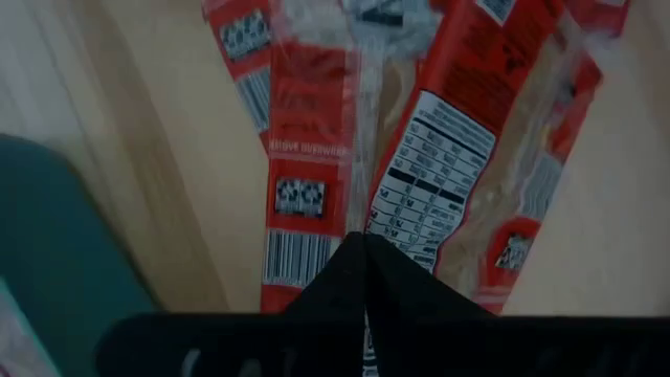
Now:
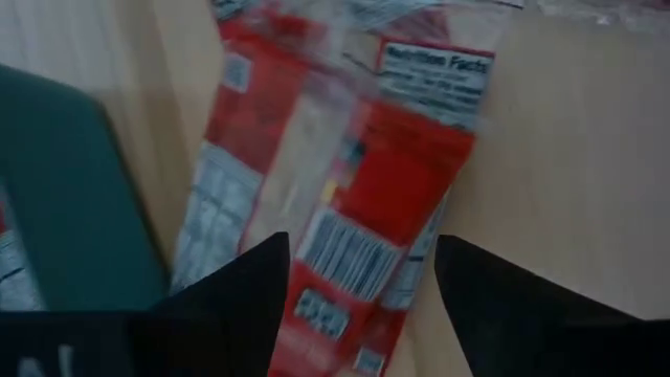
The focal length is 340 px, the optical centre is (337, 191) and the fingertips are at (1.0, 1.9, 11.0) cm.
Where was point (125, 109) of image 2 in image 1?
[98, 161]
